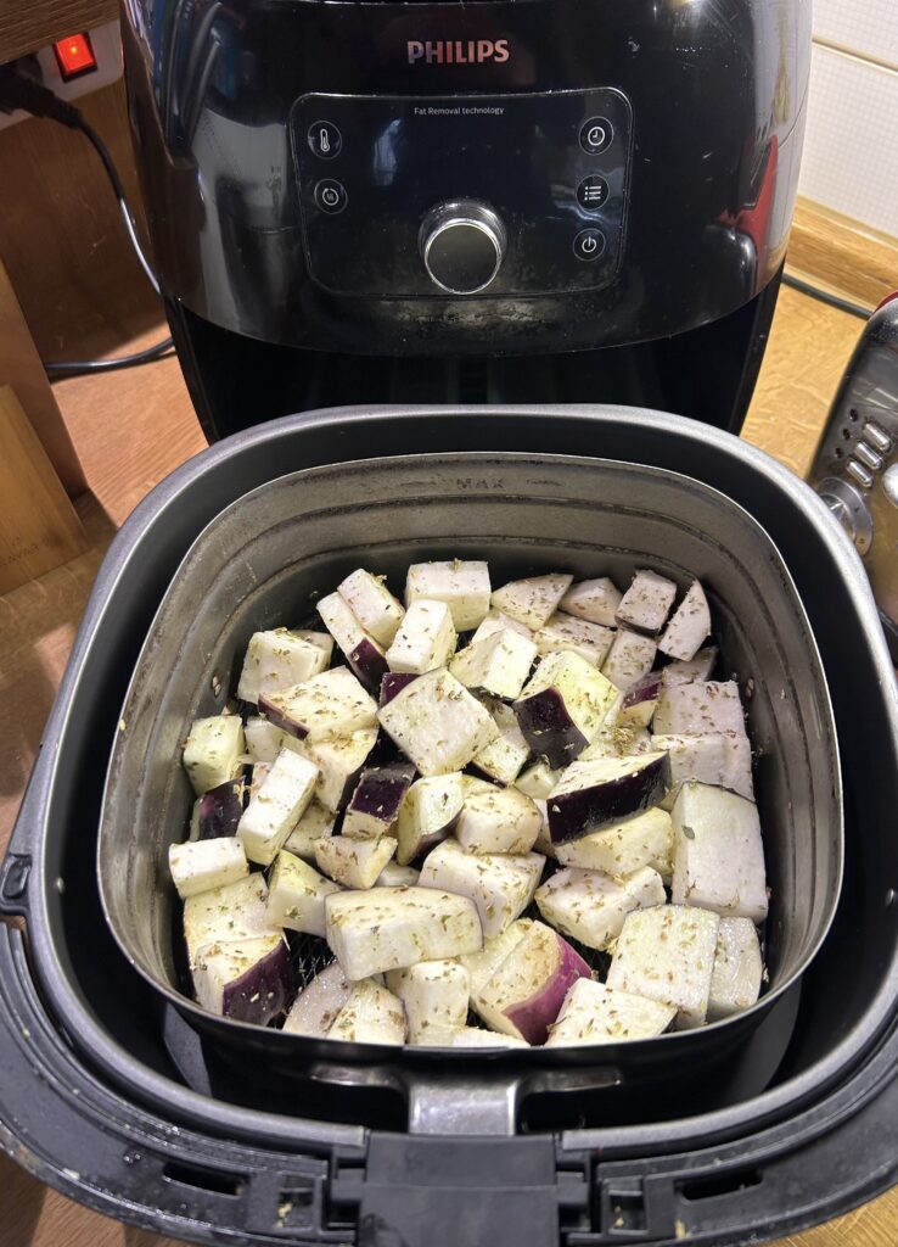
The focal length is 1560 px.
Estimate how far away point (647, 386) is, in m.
0.725
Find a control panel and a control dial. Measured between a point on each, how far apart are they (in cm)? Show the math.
Control panel: pixel (464, 193), depth ≈ 62.1 cm
Control dial: pixel (462, 246), depth ≈ 62.5 cm
Offset in the image plane ≈ 2.0 cm
Depth offset = 62.5 − 62.1 = 0.4 cm
Distance = √(offset in the image plane² + depth offset²) = √(2.0² + 0.4²) = 2.0 cm
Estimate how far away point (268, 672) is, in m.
0.682
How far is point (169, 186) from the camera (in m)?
0.647
